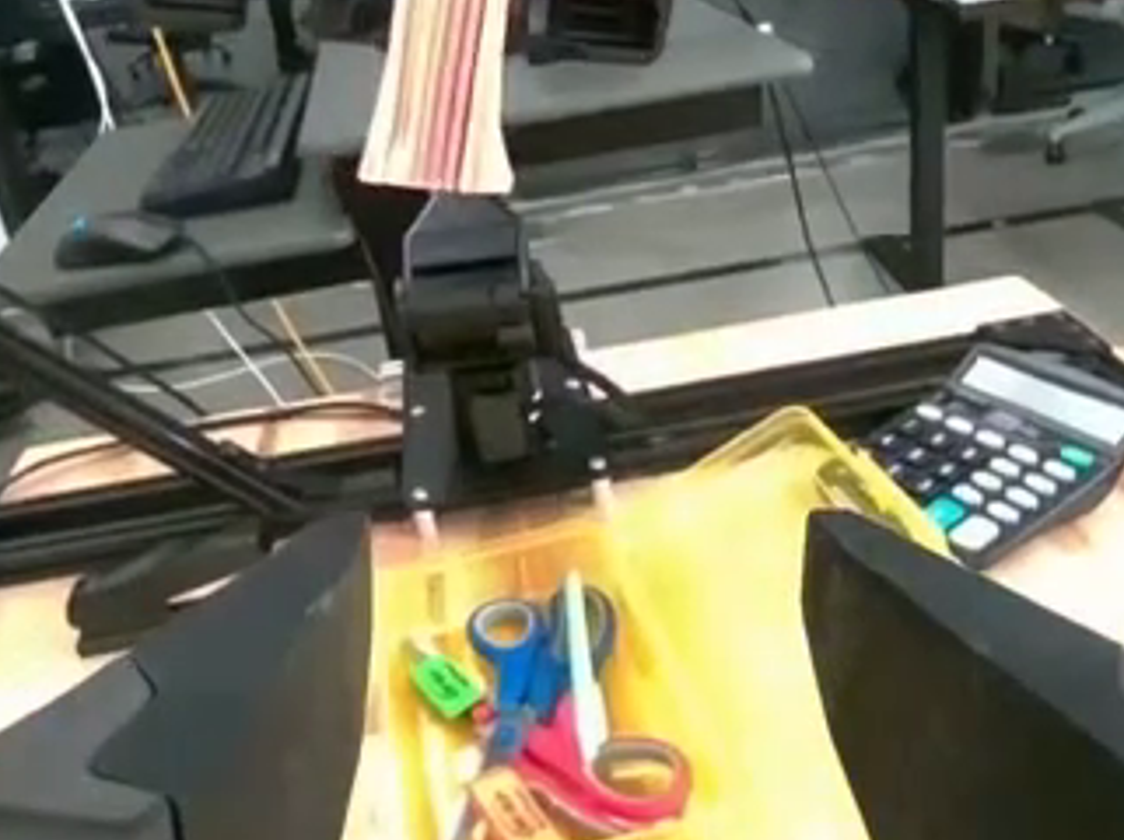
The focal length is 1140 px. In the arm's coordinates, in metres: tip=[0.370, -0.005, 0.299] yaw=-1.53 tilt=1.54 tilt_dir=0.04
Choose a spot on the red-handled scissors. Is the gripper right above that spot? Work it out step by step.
Red-handled scissors: pixel (586, 757)
Where the gripper would land: below the image
Error right in the image ~ -0.014 m
Error up in the image ~ 0.279 m
Image right, in the arm's axes = (cos(yaw), sin(yaw)) = (cos(-1.53), sin(-1.53)) = (0.041, -0.999)
Image up, in the arm's axes = (-sin(yaw), cos(yaw)) = (0.999, 0.041)
Move = error right * image right + error up * image up = -0.014 * (0.041, -0.999) + 0.279 * (0.999, 0.041) = (0.278, 0.025) m
New position = tip + move = (0.370, -0.005) + (0.278, 0.025) = (0.648, 0.020) m
Distance to move = sqrt(0.278**2 + 0.025**2) = 0.279 m
Lined up (within 0.02 m)? 0.279 >= 0.02, so no
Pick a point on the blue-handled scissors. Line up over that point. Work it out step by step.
Blue-handled scissors: pixel (519, 649)
Where the gripper would land: below the image
Error right in the image ~ -0.040 m
Error up in the image ~ 0.353 m
Image right, in the arm's axes = (cos(yaw), sin(yaw)) = (cos(-1.53), sin(-1.53)) = (0.041, -0.999)
Image up, in the arm's axes = (-sin(yaw), cos(yaw)) = (0.999, 0.041)
Move = error right * image right + error up * image up = -0.040 * (0.041, -0.999) + 0.353 * (0.999, 0.041) = (0.351, 0.054) m
New position = tip + move = (0.370, -0.005) + (0.351, 0.054) = (0.721, 0.049) m
Distance to move = sqrt(0.351**2 + 0.054**2) = 0.355 m
Lined up before the move (within 0.02 m)? 0.355 >= 0.02, so no
